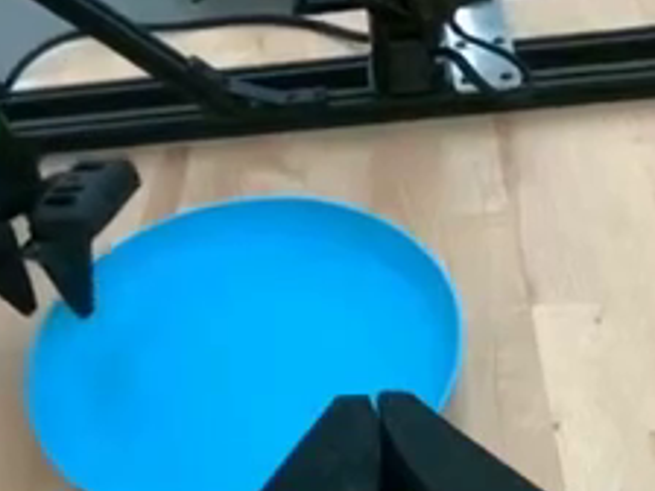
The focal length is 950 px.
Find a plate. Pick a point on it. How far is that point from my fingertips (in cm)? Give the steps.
Where the fingertips would meet: pixel (371, 430), depth ≈ 10.9 cm
Plate: pixel (279, 308), depth ≈ 58.4 cm
Forward = object depth − fingertip depth = 58.4 − 10.9 = 47.5 cm
Right of the fingertips ≈ -1.1 cm
Down from the fingertips ≈ 0.5 cm
Straight-line distance = √(forward² + right² + down²) = √(47.5² + (-1.1)² + 0.5²) = 47.5 cm
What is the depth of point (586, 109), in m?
0.69
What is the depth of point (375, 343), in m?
0.55
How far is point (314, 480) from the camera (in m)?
0.08
